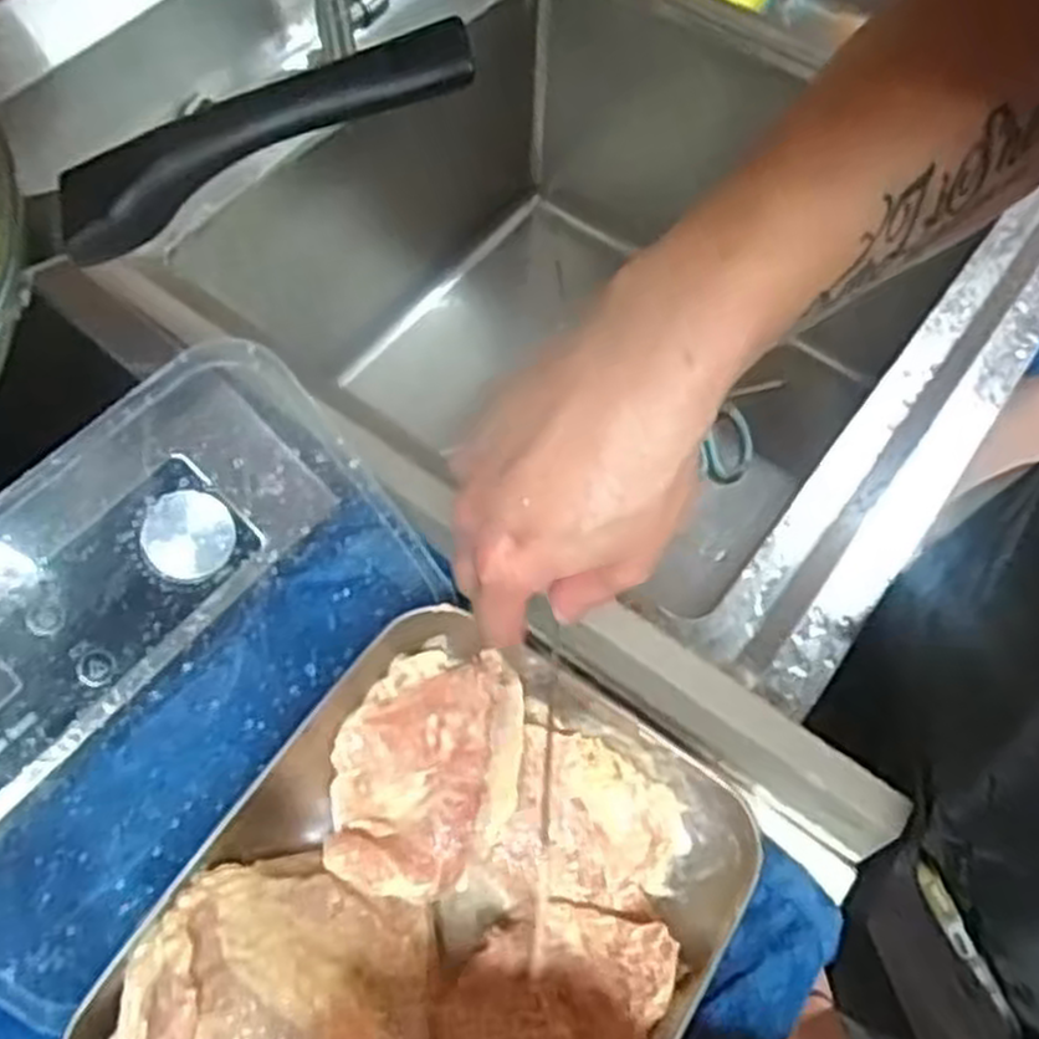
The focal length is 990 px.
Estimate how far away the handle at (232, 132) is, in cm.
39.4
